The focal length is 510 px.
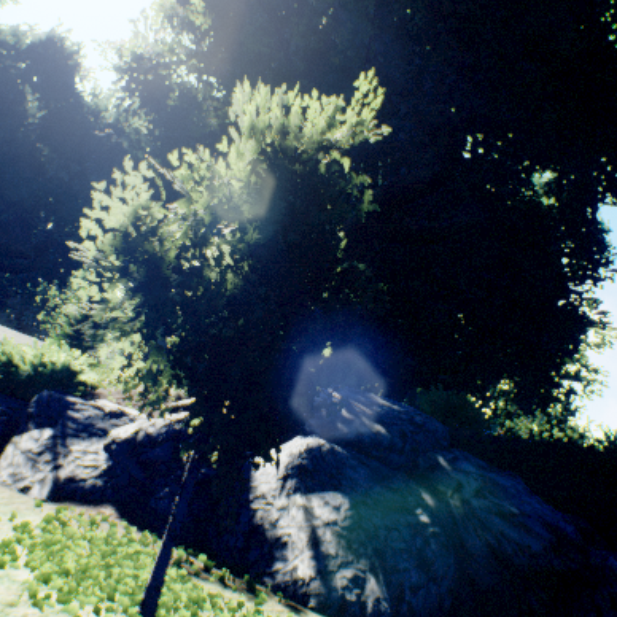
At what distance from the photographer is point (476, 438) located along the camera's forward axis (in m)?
10.1

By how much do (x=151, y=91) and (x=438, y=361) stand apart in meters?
26.8

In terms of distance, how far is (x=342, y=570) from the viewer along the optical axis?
6.32 metres

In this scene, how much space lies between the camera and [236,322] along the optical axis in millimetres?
4643

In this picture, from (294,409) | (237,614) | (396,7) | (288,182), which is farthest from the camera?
(396,7)

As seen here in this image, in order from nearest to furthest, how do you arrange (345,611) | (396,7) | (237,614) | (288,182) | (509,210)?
(288,182) < (237,614) < (345,611) < (396,7) < (509,210)

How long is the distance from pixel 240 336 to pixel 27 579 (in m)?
2.71

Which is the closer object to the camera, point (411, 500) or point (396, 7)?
point (411, 500)

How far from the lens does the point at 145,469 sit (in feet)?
25.9

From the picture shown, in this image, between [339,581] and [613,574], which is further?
[613,574]

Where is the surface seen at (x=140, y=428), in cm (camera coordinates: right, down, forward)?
(-275, 193, 828)

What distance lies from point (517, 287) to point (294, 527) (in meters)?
28.2

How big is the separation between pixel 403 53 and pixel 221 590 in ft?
77.8

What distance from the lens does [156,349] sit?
4.73 m

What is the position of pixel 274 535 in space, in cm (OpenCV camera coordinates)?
(-47, 293, 681)

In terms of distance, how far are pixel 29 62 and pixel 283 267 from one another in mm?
41568

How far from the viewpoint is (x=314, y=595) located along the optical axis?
6.07 meters

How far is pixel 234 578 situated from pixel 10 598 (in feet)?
8.97

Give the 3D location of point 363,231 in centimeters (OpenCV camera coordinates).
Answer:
(281, -411, 2669)

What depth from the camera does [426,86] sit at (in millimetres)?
20055

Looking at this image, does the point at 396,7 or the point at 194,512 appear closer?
the point at 194,512

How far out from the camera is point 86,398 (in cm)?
1000

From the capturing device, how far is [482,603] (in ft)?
22.8
